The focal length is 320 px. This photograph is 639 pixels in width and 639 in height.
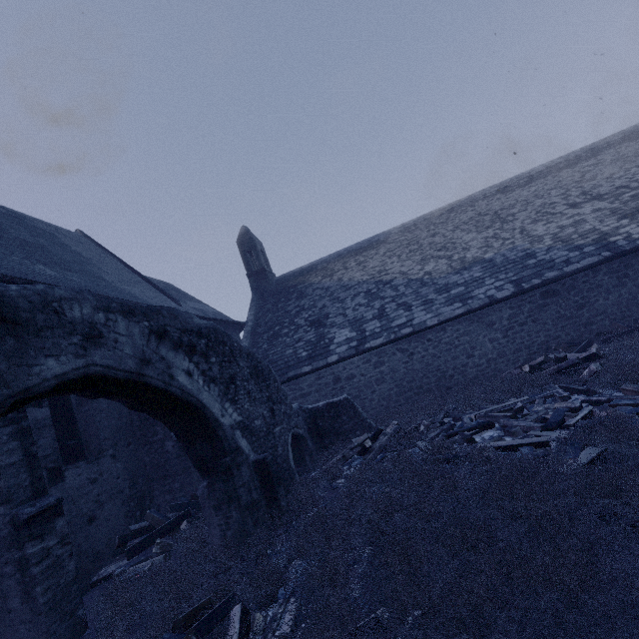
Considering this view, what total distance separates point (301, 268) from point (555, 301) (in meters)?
13.1

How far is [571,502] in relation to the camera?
141 inches

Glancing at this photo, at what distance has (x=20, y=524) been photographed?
5137 mm

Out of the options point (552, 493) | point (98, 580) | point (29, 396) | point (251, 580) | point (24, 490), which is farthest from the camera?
point (98, 580)

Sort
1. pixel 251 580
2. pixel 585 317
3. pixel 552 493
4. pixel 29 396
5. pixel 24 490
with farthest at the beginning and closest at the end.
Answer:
pixel 585 317 → pixel 24 490 → pixel 251 580 → pixel 552 493 → pixel 29 396

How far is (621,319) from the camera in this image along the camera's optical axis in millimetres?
11039

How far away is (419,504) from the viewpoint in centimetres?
489

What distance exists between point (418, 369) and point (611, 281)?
730cm

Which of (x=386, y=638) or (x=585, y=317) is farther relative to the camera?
(x=585, y=317)

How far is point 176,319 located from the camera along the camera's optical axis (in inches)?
234

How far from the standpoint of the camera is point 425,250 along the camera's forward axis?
52.3 ft

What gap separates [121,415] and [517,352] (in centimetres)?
1328

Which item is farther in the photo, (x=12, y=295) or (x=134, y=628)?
(x=134, y=628)

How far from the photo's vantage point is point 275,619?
12.6 feet

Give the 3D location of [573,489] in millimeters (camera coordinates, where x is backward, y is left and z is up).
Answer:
(-3764, -2993, -2005)

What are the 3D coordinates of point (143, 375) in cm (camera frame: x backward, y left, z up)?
(-476, 262, -84)

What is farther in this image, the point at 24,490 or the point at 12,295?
the point at 24,490

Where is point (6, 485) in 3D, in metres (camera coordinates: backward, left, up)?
(-5.27, 5.17, -2.74)

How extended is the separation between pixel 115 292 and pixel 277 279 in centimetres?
990

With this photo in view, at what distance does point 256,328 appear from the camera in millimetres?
16578

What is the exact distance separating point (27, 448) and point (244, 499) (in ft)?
13.2

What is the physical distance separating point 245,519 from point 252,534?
28 cm

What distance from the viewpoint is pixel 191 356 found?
5.95m
